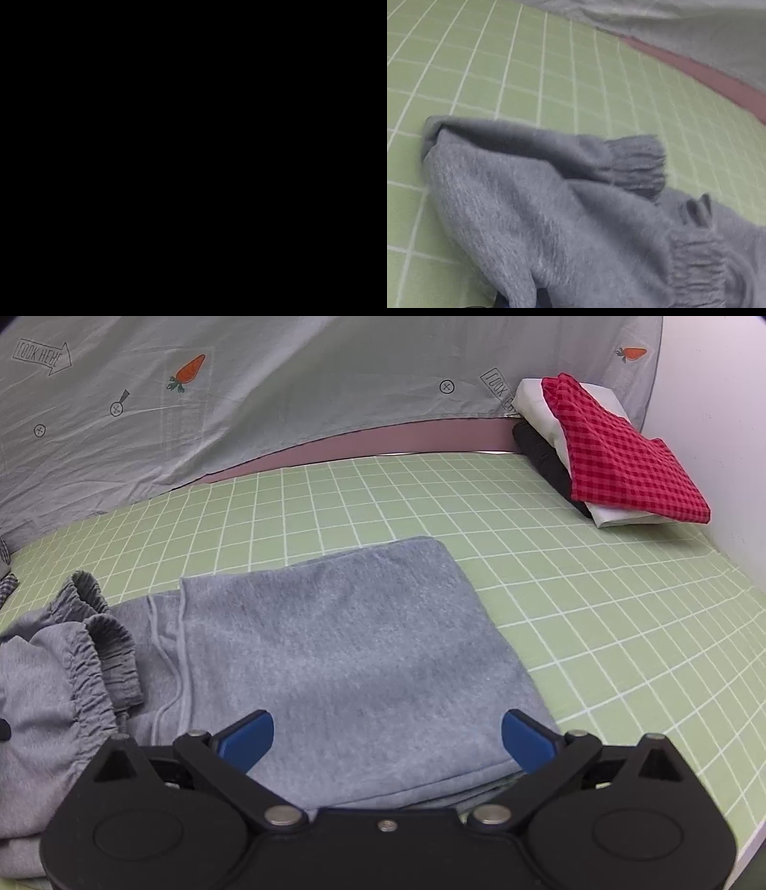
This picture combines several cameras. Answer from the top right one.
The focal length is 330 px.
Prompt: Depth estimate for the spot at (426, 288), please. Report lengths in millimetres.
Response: about 157 millimetres

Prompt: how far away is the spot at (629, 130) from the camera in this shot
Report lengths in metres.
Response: about 0.333 metres

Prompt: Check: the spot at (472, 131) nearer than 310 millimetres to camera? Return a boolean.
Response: true

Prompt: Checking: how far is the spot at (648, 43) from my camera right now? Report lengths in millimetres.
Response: about 523 millimetres

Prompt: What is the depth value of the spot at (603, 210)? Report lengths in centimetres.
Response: about 19.7 centimetres

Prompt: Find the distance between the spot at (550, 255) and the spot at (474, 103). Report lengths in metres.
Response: about 0.171 metres

